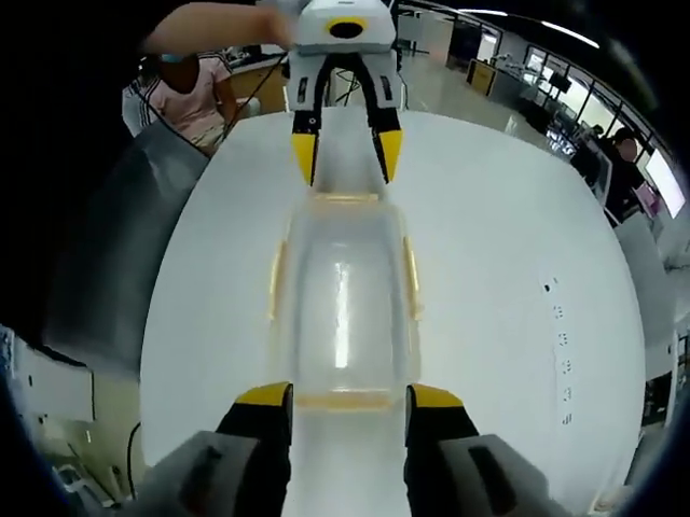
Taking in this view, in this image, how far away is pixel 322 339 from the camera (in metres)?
0.222

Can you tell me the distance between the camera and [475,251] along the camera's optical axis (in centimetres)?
26.9

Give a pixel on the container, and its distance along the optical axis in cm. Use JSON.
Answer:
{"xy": [343, 302], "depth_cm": 23.9}

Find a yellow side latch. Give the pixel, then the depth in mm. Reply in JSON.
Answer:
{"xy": [411, 275], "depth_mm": 248}

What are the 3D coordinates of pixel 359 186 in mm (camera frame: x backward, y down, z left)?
(-314, -131, -18)

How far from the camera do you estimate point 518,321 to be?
0.226 meters

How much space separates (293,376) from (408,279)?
16.1cm

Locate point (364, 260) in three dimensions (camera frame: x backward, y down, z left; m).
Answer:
(-0.261, -0.019, -0.020)

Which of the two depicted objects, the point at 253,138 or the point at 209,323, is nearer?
the point at 209,323

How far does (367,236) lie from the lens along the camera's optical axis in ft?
0.903

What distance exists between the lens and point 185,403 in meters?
0.181

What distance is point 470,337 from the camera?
0.220 metres

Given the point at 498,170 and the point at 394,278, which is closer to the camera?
the point at 394,278

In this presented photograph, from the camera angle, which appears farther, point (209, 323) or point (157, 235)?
point (157, 235)

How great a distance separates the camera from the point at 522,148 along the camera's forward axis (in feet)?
1.433

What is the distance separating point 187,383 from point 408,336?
0.257m

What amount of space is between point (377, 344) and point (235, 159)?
0.410 m

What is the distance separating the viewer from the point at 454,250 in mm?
269

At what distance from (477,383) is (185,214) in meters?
0.479
